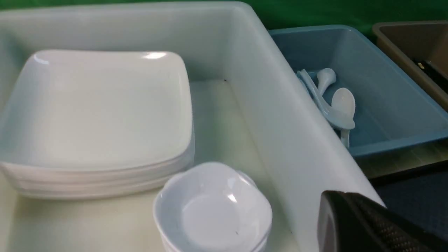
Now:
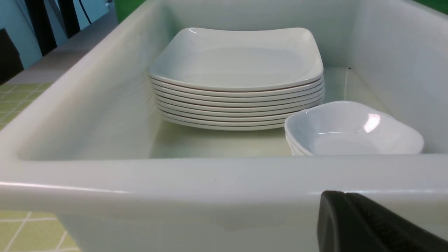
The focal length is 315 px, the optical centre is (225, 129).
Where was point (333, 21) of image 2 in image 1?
[206, 38]
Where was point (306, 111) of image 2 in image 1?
[176, 180]
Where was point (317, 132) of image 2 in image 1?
[185, 199]
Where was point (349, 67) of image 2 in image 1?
[225, 79]
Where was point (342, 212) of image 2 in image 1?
on the gripper
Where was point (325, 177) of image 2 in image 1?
out of view
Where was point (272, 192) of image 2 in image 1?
out of view
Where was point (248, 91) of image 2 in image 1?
[114, 168]
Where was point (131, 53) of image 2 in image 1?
out of view
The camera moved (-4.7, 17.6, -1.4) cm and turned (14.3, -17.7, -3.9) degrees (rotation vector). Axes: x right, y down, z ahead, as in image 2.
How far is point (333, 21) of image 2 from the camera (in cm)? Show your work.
Match in image 1: (206, 38)
Lens distortion: small
Without the rotation = (206, 38) rotated by (-14.3, 17.7, 3.9) degrees = (308, 120)
Disparity in y = 120 - 21 = 99 px
Pixels from centre = 120 - 129 = -9 px
Depth = (focal length · move down - pixels from centre · move ahead) / disparity = (315 · 17.6 - (-9) · (-1.4)) / 99 = (5544 - 12.6) / 99 = 5531.4 / 99 = 55.9 cm
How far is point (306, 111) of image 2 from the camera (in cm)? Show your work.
Match in image 1: (176, 180)
Lens distortion: small
Without the rotation = (176, 180) rotated by (-14.3, 17.7, 3.9) degrees = (268, 266)
Disparity in y = 266 - 111 = 155 px
Pixels from centre = 266 - 129 = 137 px
Depth = (focal length · move down - pixels from centre · move ahead) / disparity = (315 · 17.6 - 137 · (-1.4)) / 155 = (5544 - (-191.8)) / 155 = 5735.8 / 155 = 37.0 cm
